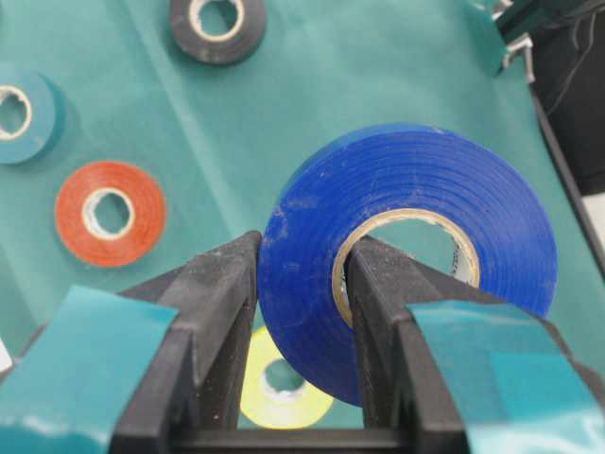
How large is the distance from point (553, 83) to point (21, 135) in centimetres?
38.9

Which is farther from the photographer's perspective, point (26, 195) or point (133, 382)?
point (26, 195)

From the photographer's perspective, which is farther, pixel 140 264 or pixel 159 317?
pixel 140 264

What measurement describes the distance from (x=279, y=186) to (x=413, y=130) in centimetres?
31.5

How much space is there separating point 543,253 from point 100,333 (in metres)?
0.101

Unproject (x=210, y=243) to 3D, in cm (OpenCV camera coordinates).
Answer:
(-6.2, 1.6, 44.7)

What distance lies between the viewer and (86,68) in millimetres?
445

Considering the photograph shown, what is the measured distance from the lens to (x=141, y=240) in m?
0.431

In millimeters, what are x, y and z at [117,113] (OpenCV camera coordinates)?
(-131, -80, 445)

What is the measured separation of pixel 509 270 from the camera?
0.455 feet

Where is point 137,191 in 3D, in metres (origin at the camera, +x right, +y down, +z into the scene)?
(-0.112, -0.022, 0.430)

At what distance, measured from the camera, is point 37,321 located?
17.86 inches

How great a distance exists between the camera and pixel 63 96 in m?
0.446

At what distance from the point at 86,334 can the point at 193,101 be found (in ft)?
1.255

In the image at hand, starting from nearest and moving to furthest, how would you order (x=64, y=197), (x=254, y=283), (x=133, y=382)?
(x=133, y=382) < (x=254, y=283) < (x=64, y=197)

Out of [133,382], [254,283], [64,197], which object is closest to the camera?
[133,382]

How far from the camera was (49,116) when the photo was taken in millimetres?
430

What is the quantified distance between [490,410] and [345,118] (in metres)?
0.385

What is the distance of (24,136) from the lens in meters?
0.432

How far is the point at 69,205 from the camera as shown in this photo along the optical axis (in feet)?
1.421

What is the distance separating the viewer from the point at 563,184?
44.5 centimetres

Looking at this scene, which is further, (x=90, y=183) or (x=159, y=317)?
(x=90, y=183)

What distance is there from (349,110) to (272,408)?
22.4 cm
